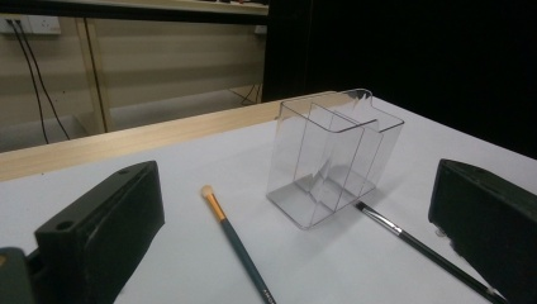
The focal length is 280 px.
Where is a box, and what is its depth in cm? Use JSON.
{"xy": [329, 155], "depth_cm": 21.2}
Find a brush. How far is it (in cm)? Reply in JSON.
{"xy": [234, 243], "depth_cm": 22.0}
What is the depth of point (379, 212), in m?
0.285
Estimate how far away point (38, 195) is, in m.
0.240
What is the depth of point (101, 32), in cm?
116.9
